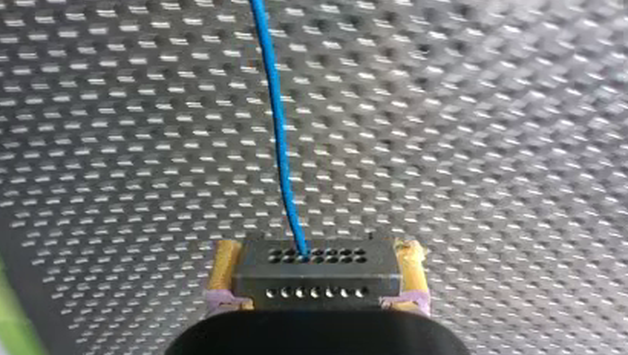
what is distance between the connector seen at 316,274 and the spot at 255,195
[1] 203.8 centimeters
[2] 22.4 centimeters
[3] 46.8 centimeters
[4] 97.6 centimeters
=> 2
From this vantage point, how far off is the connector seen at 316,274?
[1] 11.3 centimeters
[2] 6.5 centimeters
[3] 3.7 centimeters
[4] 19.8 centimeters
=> 1
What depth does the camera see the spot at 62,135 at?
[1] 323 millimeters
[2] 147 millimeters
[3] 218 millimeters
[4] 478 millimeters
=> 1
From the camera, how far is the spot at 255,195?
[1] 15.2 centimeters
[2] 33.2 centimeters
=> 2
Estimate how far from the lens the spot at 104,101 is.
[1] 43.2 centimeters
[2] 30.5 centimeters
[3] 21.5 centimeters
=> 2
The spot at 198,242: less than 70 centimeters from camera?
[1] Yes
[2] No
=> 1
